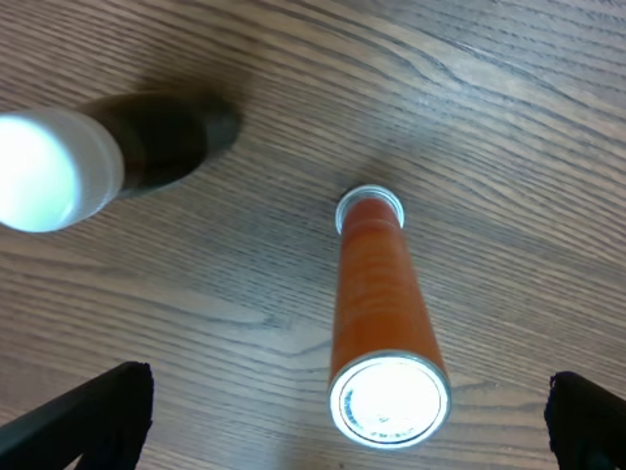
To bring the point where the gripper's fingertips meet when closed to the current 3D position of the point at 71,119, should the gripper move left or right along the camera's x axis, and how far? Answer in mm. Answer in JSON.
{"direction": "left", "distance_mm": 68}

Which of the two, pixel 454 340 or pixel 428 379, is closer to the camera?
pixel 428 379

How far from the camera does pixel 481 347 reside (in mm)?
236

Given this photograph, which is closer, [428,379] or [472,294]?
[428,379]

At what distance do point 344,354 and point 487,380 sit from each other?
0.619 feet

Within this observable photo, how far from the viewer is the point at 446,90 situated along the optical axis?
0.19 m

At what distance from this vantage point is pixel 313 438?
26.9cm

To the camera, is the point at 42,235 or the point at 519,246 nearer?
the point at 519,246

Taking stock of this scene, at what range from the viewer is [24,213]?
10.8 cm

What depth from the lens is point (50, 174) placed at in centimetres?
10.5

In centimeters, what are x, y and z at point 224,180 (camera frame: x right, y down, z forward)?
(-4.4, -2.7, 21.8)

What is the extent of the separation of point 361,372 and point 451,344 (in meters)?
0.17

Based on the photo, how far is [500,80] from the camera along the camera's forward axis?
0.616ft

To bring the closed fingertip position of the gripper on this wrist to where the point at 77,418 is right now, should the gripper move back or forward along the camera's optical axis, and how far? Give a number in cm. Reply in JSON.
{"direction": "back", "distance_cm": 2.1}

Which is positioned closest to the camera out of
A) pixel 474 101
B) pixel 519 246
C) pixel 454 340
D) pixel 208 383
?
pixel 474 101

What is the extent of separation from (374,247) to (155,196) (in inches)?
5.25

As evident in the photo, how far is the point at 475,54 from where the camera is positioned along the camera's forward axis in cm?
18.5

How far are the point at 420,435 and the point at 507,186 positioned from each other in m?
0.15

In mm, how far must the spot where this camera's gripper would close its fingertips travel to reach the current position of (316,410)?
183

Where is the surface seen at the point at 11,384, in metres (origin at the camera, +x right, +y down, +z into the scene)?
(-0.186, 0.092, 0.276)

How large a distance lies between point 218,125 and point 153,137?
4.6 centimetres

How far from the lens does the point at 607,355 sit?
23.0cm

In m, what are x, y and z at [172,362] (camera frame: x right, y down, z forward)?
(-0.083, 0.076, 0.259)

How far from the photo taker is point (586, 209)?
20.3 cm

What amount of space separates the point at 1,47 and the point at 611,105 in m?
0.28

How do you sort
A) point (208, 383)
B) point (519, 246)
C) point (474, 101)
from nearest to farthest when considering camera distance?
1. point (474, 101)
2. point (519, 246)
3. point (208, 383)

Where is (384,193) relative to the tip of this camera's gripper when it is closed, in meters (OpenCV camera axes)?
(0.028, -0.054, 0.113)
